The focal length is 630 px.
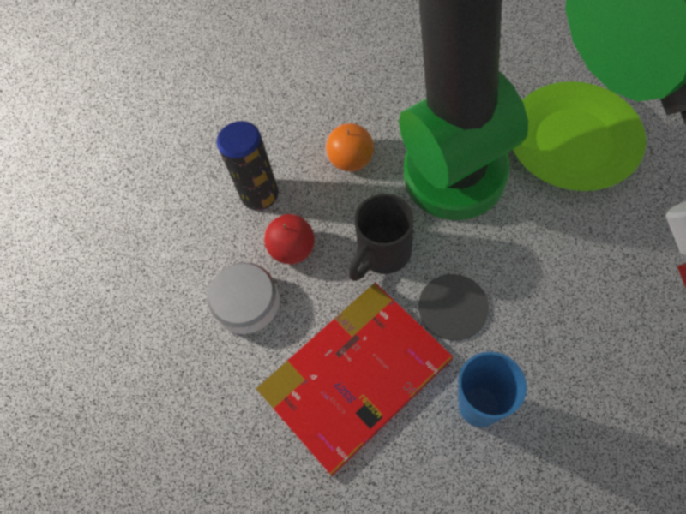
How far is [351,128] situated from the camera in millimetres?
829

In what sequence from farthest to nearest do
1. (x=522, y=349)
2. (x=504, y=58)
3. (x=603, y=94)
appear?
(x=504, y=58)
(x=603, y=94)
(x=522, y=349)

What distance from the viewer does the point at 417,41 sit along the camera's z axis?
95.8 centimetres

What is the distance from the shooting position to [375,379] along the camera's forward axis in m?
0.734

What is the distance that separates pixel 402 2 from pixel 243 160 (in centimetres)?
43.4

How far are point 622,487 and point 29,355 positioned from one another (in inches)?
28.03

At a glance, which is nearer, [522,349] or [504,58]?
[522,349]

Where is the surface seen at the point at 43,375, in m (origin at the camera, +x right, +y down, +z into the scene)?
(-0.369, 0.146, 0.779)

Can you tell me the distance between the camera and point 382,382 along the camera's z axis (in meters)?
0.732

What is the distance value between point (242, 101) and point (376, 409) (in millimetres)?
493

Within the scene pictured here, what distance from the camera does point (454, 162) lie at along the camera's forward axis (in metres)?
0.707

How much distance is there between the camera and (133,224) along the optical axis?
2.823 ft

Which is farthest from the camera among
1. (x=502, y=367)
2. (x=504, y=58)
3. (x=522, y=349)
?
(x=504, y=58)

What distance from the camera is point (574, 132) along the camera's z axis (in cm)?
86.4

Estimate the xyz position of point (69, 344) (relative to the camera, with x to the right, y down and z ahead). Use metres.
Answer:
(-0.344, 0.110, 0.794)

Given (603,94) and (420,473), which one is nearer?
(420,473)

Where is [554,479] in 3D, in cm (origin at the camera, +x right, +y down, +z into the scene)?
(22.9, 24.1, 68.6)

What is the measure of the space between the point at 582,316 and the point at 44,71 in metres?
0.868

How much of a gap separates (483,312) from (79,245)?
53.9cm

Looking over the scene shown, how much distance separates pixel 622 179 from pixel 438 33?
1.170 ft

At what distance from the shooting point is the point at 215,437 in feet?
2.402

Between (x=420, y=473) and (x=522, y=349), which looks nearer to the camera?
(x=420, y=473)

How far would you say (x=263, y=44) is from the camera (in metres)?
0.979
